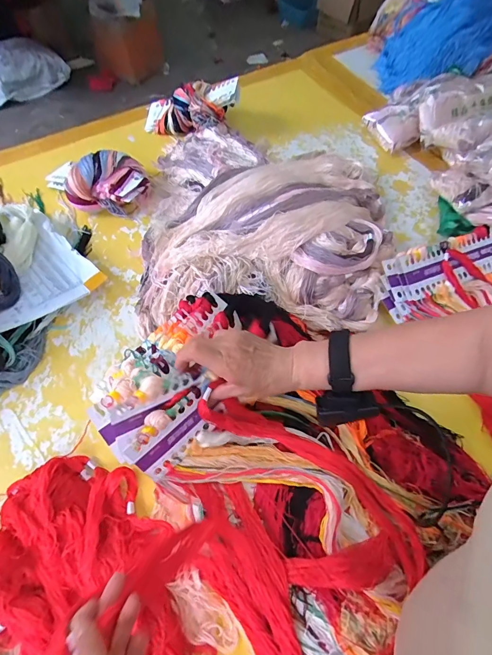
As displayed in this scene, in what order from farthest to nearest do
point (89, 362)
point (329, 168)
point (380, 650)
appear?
point (329, 168) > point (89, 362) > point (380, 650)

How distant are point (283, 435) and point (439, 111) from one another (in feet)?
3.041

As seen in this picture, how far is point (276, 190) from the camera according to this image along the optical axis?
73.1 centimetres

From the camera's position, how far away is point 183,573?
1.572 ft

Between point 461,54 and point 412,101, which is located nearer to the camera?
point 412,101

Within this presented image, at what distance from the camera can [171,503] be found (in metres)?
0.500

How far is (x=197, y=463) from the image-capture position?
19.00 inches

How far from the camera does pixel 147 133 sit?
963 mm

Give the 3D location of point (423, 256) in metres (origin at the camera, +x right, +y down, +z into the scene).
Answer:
(0.339, -0.135, 0.696)

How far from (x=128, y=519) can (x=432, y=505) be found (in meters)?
0.441

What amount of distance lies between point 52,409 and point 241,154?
0.671 meters

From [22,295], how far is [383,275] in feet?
2.205

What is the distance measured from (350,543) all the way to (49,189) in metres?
0.934

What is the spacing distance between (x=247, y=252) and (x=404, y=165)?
22.31 inches

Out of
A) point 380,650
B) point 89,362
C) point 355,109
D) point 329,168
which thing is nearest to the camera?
point 380,650

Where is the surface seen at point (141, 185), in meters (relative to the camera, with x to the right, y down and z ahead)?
(-0.229, -0.311, 0.797)

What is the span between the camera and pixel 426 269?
70.0cm

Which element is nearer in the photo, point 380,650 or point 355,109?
point 380,650

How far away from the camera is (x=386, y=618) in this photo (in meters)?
0.447

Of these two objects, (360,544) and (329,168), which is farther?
(329,168)

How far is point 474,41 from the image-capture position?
1143 millimetres

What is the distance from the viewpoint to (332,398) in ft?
1.349

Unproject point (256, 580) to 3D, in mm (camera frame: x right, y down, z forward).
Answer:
(12, 308, 444)
